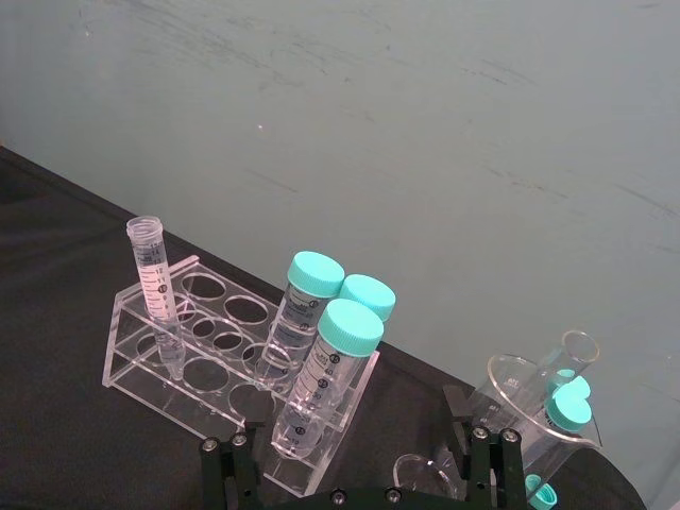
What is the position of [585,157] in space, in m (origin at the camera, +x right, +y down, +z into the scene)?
(0.362, -0.143, 0.607)

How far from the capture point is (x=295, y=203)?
784 millimetres

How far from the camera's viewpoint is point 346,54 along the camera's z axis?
666 millimetres

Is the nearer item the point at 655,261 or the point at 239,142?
the point at 655,261

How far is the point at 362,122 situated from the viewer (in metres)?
0.695

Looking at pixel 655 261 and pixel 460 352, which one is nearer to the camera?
pixel 655 261

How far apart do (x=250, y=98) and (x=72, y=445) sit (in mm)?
621

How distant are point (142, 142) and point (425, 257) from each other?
1.951 ft

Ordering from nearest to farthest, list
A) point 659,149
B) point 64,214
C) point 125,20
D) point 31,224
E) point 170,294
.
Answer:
point 170,294, point 31,224, point 64,214, point 659,149, point 125,20

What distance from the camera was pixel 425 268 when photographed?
0.756 metres

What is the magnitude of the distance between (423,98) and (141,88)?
52.7cm

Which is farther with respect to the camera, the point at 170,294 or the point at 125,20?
the point at 125,20

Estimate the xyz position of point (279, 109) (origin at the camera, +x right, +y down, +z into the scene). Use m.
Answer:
(-0.103, -0.255, 0.730)

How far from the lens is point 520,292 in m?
0.714

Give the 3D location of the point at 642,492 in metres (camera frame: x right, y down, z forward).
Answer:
(0.574, 0.449, 0.786)

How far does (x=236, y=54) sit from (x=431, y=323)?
599mm

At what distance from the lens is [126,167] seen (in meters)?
0.857

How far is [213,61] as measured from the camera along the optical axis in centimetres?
73.2

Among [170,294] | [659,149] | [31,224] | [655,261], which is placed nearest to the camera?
[170,294]

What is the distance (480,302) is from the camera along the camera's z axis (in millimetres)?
746

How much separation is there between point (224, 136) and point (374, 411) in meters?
0.604

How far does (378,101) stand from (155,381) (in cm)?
54.2

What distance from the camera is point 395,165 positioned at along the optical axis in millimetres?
703
